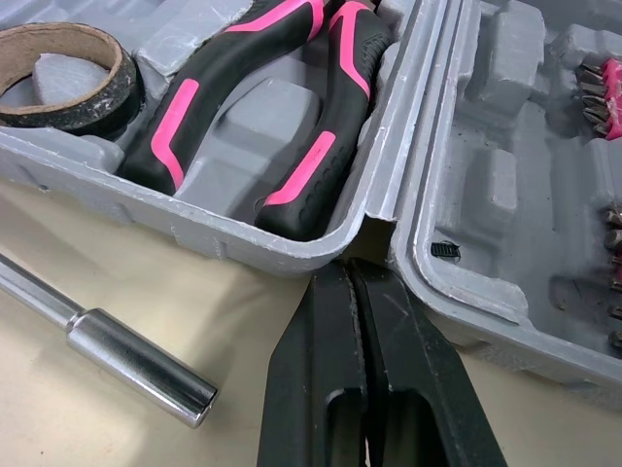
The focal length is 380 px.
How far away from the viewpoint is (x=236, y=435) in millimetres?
83

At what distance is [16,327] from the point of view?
87 mm

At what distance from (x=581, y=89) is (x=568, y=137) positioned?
0.03 m

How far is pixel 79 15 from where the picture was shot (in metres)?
0.12

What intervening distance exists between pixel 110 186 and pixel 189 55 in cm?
4.9

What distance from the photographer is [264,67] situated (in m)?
0.13

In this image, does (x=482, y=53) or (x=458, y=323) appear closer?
(x=458, y=323)

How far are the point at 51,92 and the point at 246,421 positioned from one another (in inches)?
3.85

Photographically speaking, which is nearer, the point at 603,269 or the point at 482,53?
the point at 603,269

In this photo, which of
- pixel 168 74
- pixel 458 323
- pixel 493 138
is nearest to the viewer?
pixel 458 323

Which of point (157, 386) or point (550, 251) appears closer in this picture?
point (157, 386)

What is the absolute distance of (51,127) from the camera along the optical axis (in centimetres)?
8.9

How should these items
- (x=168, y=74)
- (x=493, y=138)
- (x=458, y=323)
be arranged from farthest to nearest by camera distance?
(x=493, y=138) > (x=168, y=74) > (x=458, y=323)

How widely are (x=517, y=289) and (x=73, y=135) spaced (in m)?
0.11

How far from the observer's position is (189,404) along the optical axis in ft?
0.26

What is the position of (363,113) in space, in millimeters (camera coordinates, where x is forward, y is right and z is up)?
(107, 14, 35)

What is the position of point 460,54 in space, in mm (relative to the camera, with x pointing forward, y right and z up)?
(120, 46, 58)

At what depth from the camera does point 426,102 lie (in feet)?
0.34

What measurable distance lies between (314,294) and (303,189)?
0.03 metres

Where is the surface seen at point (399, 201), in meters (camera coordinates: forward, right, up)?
(0.086, 0.019, 0.008)

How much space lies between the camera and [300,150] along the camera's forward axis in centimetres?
10.0

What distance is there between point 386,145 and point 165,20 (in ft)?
0.28

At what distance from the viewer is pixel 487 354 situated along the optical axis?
8.6 centimetres
